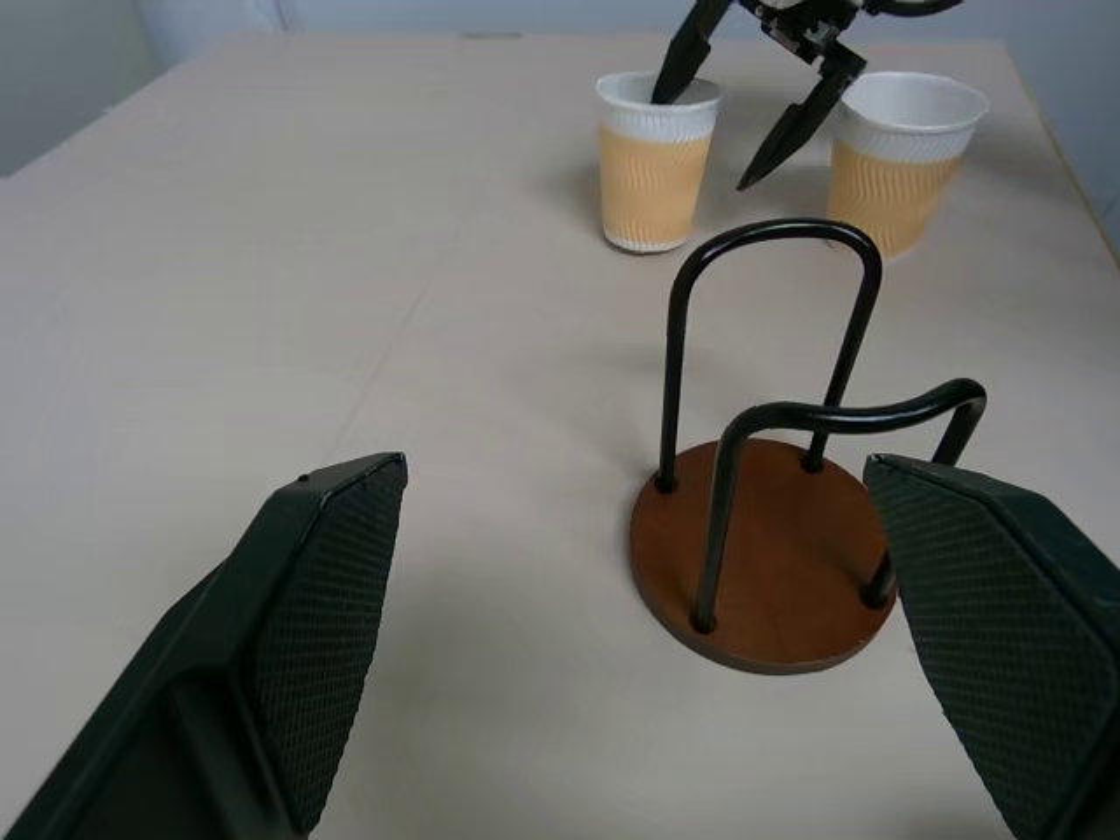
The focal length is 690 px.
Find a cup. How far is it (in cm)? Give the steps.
Position in the image: (651, 144)
Edge pixels: (658, 105), (658, 251)
Span in the image = 251 - 105 = 146 px
Physical span ~ 8.2 cm
Depth = focal length * physical span / span in the image = 690 * 8.2 / 146 = 38.8 cm
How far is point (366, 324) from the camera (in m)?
0.378
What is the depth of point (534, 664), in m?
0.247
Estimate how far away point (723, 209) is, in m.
0.432
